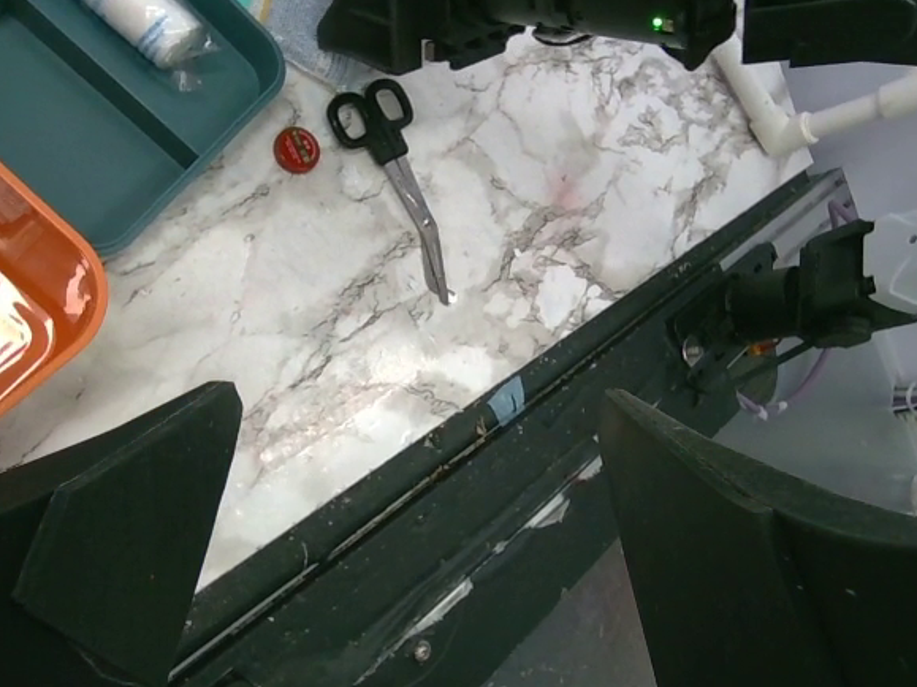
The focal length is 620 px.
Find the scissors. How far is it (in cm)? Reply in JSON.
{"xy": [382, 138], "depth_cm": 38.1}
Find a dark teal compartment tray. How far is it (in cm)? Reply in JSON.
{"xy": [97, 130], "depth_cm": 29.8}
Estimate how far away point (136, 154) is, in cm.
30.7
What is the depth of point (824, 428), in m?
0.66
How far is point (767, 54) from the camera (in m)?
0.24
